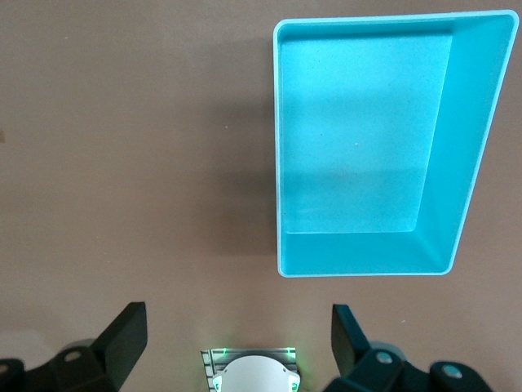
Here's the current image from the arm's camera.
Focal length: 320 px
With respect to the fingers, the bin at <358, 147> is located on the right.
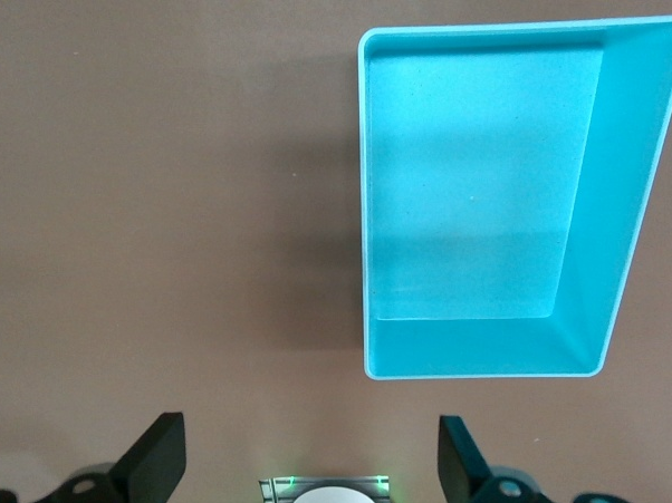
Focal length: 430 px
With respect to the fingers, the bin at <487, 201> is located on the right.
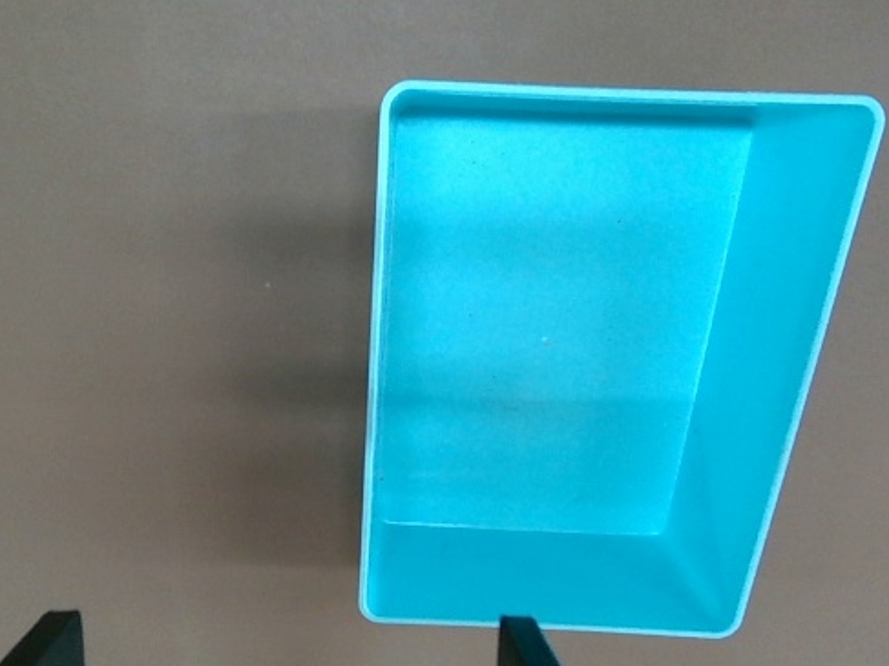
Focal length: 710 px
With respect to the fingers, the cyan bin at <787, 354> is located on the right.
